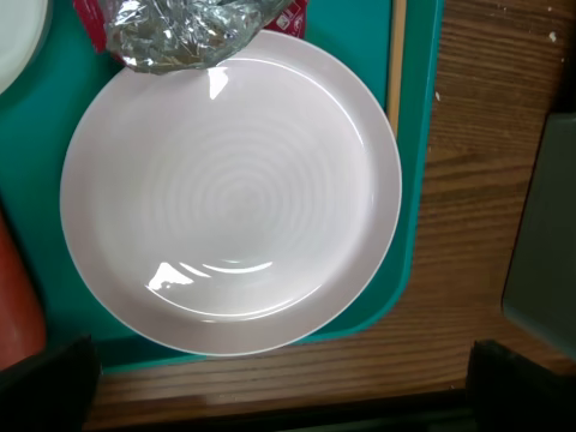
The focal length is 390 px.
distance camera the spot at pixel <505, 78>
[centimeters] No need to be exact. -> 25 cm.
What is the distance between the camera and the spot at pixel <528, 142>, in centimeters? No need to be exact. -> 28 cm from the camera.
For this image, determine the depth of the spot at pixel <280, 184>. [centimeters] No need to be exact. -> It's roughly 23 cm from the lens.
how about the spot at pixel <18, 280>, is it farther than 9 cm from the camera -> Yes
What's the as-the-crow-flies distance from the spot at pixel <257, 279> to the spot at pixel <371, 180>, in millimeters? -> Close to 95 mm.
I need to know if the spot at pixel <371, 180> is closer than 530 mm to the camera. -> Yes
